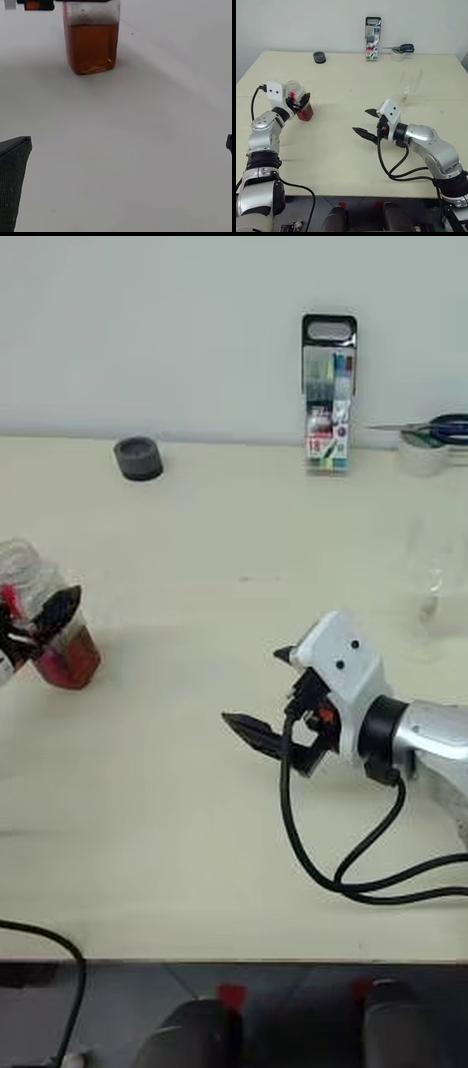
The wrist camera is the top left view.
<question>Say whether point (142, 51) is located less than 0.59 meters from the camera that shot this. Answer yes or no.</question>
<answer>Yes</answer>
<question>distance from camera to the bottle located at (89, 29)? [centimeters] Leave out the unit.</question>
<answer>30.4</answer>
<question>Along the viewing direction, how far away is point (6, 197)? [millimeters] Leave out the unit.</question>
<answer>77</answer>
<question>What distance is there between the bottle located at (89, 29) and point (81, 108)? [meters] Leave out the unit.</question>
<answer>0.083</answer>
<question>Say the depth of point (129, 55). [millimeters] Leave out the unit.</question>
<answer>378</answer>
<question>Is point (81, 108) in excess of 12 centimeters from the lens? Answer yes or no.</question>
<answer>Yes</answer>
